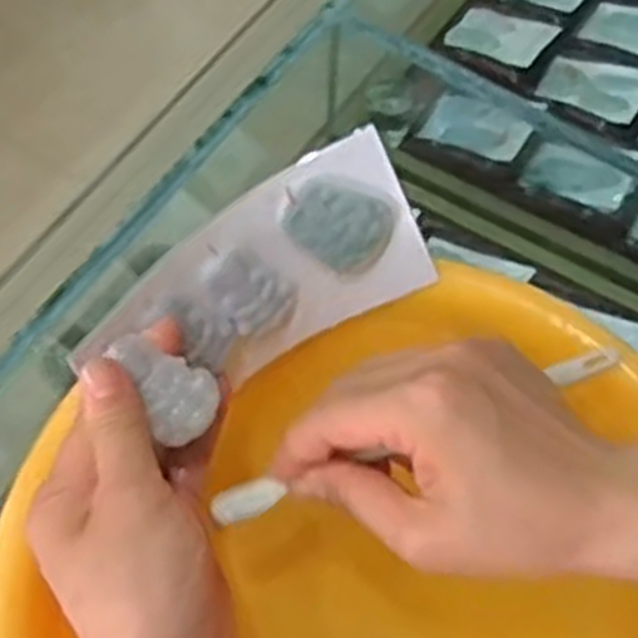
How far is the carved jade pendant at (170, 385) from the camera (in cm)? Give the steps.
Edges: (131, 334), (193, 444)
Real size ≈ 4.8 cm
Size in the image = √((193 - 131)² + (444 - 334)²) = 126 px
Focal length ≈ 1050 px
Depth = focal length × real size / size in the image = 1050 × 4.8 / 126 = 40.0 cm
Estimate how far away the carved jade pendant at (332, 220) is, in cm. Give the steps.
Edges: (284, 204), (389, 246)
Real size ≈ 4.7 cm
Size in the image = √((389 - 284)² + (246 - 204)²) = 113 px
Depth = focal length × real size / size in the image = 1050 × 4.7 / 113 = 43.7 cm
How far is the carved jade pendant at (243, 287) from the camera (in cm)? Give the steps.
Edges: (213, 258), (283, 325)
Real size ≈ 4.0 cm
Size in the image = √((283 - 213)² + (325 - 258)²) = 97 px
Depth = focal length × real size / size in the image = 1050 × 4.0 / 97 = 43.3 cm
